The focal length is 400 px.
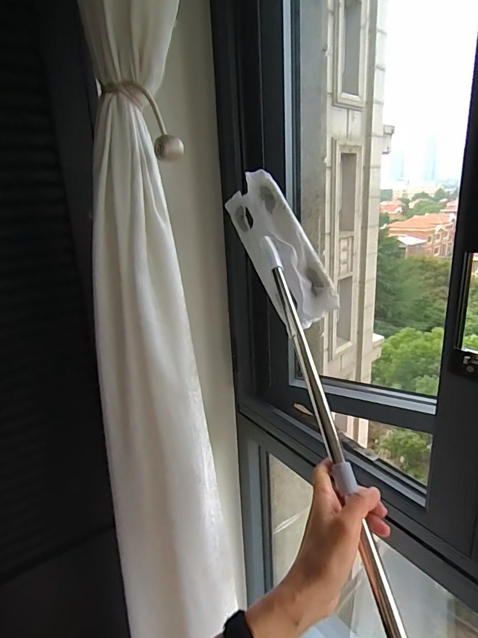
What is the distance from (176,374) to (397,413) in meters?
0.495

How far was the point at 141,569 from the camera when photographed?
1.992ft

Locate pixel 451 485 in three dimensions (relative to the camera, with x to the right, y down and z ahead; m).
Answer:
(0.285, 0.223, 0.531)

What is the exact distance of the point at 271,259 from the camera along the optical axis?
0.633 metres

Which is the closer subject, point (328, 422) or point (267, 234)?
point (328, 422)

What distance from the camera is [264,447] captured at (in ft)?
3.474

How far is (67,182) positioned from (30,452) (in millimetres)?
560

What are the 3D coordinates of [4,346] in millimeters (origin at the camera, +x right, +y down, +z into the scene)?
(-456, 54, 770)

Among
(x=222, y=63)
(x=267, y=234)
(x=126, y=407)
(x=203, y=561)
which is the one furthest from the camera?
(x=222, y=63)

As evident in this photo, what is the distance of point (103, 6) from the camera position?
418 mm

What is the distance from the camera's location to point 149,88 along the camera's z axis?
1.501ft

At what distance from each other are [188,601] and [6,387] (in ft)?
1.715

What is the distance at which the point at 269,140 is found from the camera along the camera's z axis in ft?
2.546

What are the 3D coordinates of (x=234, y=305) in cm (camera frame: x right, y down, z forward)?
(-1.1, -3.2, 91.8)

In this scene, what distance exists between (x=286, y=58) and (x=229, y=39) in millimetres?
117

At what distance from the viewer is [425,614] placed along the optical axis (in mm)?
1102

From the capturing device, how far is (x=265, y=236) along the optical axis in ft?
2.132

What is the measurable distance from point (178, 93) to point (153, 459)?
0.670 m

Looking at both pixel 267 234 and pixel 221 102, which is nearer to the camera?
pixel 267 234

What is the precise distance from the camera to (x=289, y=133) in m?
0.772

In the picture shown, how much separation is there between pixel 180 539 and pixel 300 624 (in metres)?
0.270

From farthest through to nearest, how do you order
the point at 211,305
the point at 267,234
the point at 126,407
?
the point at 211,305 → the point at 267,234 → the point at 126,407

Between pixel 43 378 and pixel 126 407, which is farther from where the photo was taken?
pixel 43 378
